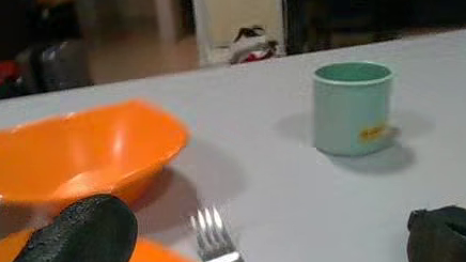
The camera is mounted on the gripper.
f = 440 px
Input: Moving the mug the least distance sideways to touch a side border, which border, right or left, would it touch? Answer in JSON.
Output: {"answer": "right"}
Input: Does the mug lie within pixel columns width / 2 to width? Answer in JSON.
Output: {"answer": "yes"}
